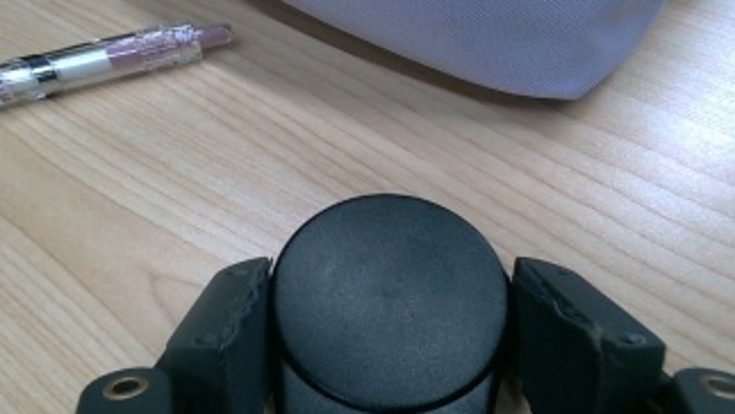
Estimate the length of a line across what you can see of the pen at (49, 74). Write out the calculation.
Actual size ≈ 1.1 cm
Edge pixels: (45, 53), (53, 91)
Size in the image = √((53 − 45)² + (91 − 53)²) = 39 px
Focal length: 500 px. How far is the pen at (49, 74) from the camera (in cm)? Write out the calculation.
Depth = focal length × actual size / size in the image = 500 × 1.1 / 39 = 14.1 cm
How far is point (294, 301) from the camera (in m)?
0.087
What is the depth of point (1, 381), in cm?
10.6
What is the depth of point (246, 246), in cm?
12.3
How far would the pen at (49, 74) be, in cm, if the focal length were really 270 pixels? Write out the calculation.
Depth = focal length × actual size / size in the image = 270 × 1.1 / 39 = 7.6 cm
